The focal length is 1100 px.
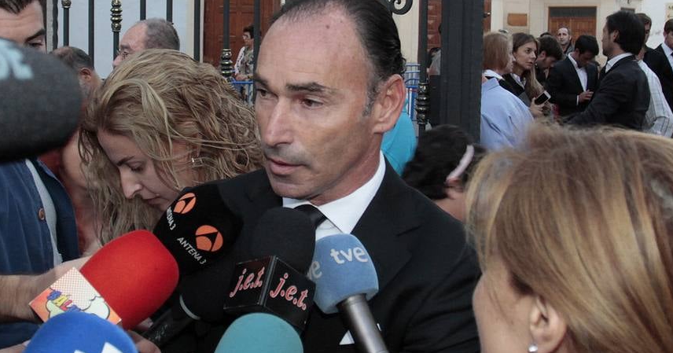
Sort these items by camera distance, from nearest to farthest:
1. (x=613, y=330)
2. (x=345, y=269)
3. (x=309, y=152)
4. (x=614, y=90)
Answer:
(x=613, y=330)
(x=345, y=269)
(x=309, y=152)
(x=614, y=90)

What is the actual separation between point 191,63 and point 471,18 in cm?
161

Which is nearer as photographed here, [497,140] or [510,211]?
[510,211]

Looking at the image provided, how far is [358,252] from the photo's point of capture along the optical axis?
2.04 metres

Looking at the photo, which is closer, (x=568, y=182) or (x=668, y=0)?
(x=568, y=182)

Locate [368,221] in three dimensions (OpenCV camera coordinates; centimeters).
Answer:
(7, 10, 240)

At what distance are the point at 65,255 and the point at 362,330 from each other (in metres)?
1.43

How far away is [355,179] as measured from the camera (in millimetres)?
2503

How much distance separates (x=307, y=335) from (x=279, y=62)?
641 millimetres

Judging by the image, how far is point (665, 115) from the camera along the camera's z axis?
29.1 feet

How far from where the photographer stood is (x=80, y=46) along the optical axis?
21.8ft

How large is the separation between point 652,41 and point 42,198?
26415 millimetres

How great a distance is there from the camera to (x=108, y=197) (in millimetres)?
3029

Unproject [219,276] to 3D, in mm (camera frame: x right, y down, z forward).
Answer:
(-243, 208, 2282)

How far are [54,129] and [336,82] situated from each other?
1.64 m

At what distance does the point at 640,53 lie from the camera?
363 inches

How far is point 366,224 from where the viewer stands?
94.3 inches

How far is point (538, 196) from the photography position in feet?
5.20

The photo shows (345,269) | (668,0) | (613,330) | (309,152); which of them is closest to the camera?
(613,330)

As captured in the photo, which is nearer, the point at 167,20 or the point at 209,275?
the point at 209,275

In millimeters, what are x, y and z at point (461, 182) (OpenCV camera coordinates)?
(374, 17, 3374)

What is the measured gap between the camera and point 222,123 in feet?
9.40

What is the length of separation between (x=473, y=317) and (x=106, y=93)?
1.13 meters
